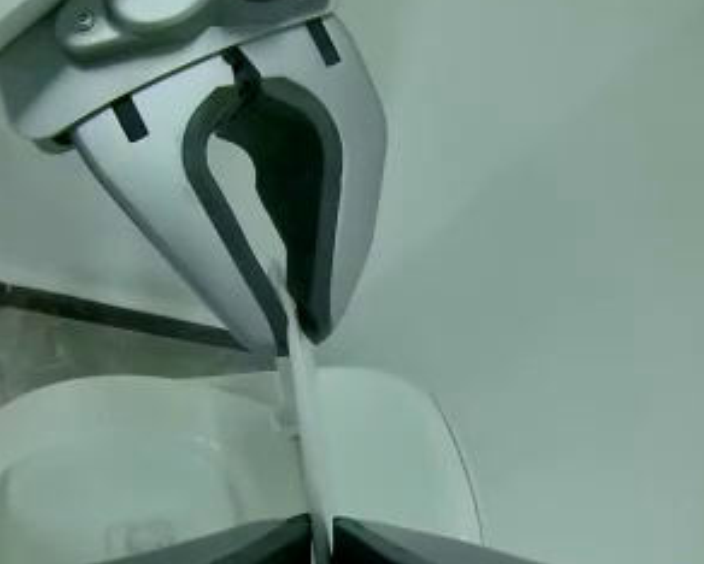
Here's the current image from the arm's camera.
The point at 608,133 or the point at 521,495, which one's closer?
the point at 521,495
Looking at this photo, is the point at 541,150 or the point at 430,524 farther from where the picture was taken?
the point at 541,150
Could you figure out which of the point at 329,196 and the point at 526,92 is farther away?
the point at 526,92
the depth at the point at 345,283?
13.6 centimeters
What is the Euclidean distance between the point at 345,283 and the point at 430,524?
37.9 centimeters
